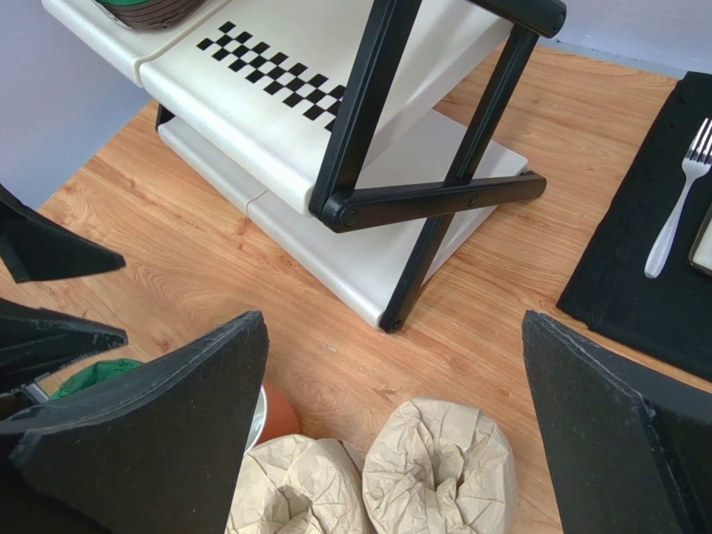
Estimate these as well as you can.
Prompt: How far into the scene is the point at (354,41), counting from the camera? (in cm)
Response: Somewhere near 36.4 cm.

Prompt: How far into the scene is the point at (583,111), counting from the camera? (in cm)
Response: Somewhere near 55.6 cm.

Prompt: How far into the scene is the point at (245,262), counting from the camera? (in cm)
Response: Somewhere near 58.1 cm.

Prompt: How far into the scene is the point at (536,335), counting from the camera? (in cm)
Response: Somewhere near 12.9 cm.

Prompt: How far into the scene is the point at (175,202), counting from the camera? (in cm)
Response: Somewhere near 66.2 cm.

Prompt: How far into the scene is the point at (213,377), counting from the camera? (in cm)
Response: Somewhere near 11.2 cm.

